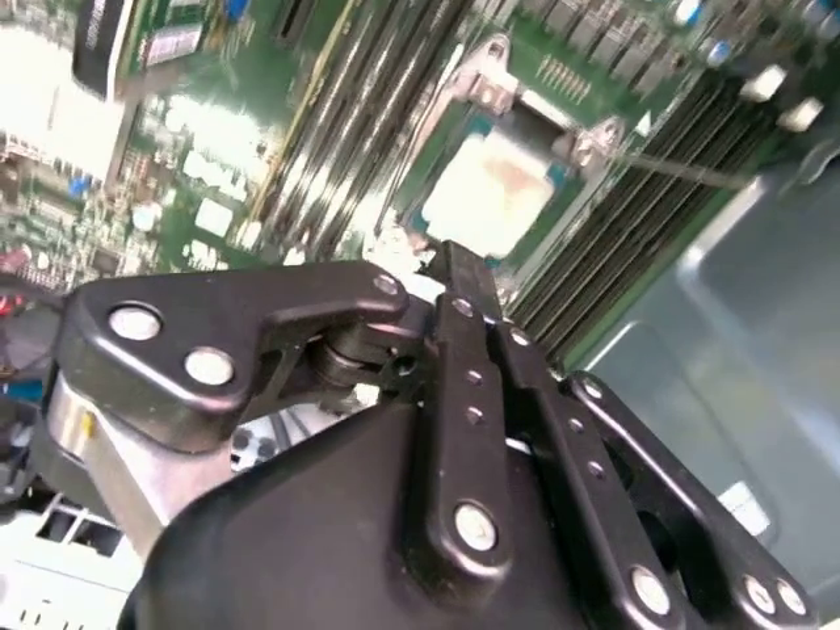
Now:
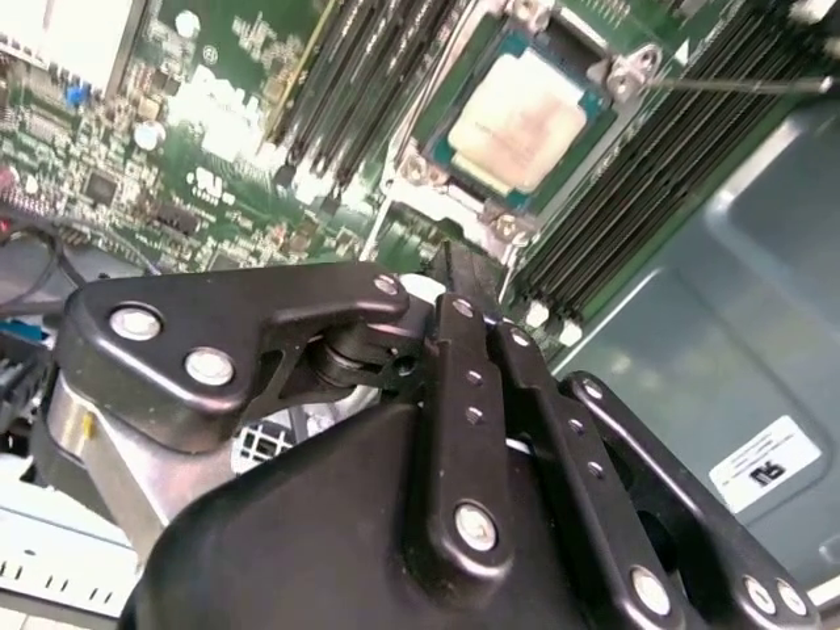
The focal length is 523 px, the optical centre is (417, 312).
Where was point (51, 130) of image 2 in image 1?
[59, 214]
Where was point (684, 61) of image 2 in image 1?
[647, 130]
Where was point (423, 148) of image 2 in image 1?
[401, 219]
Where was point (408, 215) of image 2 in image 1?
hidden
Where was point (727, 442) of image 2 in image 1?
hidden
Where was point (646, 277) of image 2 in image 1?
[621, 330]
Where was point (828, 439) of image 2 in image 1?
[775, 510]
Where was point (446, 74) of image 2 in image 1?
[418, 153]
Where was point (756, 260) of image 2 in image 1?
[720, 321]
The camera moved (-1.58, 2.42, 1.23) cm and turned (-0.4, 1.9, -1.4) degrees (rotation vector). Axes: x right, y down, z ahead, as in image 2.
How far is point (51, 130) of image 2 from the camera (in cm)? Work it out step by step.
Same point in image 1: (59, 214)
Lens distortion: small
With the camera's turn undone = (59, 214) rotated by (0.4, -1.9, 1.4) degrees = (35, 199)
Parallax in y = 199 - 130 = 69 px
Pixels from centre = 199 - 312 = -113 px
Depth = (focal length · move down - pixels from centre · move ahead) / parallax = (523 · 2.42 - (-113) · 1.23) / 69 = (1265.66 - (-138.99)) / 69 = 1404.65 / 69 = 20.4 cm
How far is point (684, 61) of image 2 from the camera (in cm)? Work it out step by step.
Same point in image 1: (647, 130)
Lens distortion: small
With the camera's turn undone = (647, 130) rotated by (0.4, -1.9, 1.4) degrees = (631, 134)
Parallax in y = 134 - 61 = 73 px
Pixels from centre = 134 - 312 = -178 px
Depth = (focal length · move down - pixels from centre · move ahead) / parallax = (523 · 2.42 - (-178) · 1.23) / 73 = (1265.66 - (-218.94)) / 73 = 1484.6 / 73 = 20.3 cm
